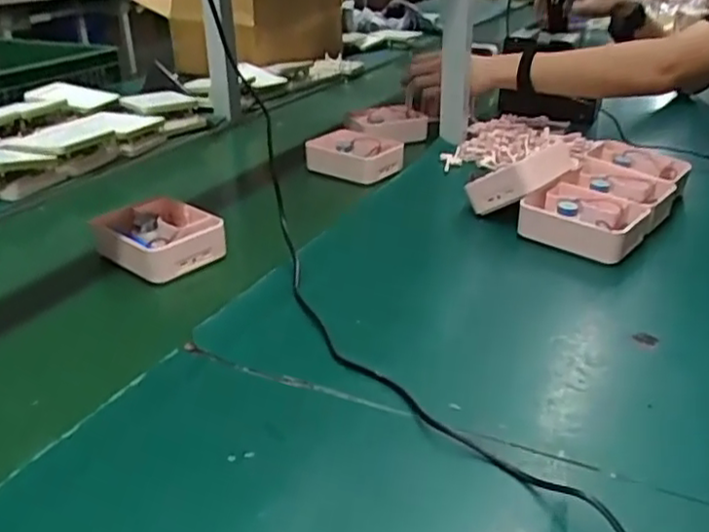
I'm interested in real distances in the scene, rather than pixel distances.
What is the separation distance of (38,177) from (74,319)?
33.3 centimetres

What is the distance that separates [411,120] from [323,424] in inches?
29.98

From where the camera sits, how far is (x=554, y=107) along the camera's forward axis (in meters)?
1.180

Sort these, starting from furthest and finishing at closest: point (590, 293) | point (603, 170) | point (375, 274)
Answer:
point (603, 170) > point (375, 274) > point (590, 293)

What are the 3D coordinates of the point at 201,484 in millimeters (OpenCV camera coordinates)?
(-100, 144, 460)

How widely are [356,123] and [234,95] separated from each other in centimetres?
26.3

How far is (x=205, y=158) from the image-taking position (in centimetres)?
123.4

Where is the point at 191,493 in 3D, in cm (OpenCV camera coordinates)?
(-10.5, 14.7, 45.2)

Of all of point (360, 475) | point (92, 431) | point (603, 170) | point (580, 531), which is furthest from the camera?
point (603, 170)

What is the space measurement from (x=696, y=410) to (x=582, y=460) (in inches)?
4.73

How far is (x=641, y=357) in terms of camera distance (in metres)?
0.587

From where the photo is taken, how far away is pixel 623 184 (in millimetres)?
840

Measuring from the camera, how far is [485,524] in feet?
1.381

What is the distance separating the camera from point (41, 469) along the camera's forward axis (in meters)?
0.476

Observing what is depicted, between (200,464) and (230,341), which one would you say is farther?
(230,341)

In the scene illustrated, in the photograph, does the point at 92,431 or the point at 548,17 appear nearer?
the point at 92,431

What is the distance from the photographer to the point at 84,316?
732 mm

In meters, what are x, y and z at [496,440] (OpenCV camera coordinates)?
(0.102, 0.125, 0.487)

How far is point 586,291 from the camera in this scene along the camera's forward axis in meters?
0.697

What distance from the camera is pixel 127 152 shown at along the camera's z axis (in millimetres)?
1087

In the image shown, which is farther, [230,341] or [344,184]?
[344,184]

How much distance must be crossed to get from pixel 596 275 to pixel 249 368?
384 mm

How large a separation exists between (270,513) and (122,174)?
77.1 centimetres
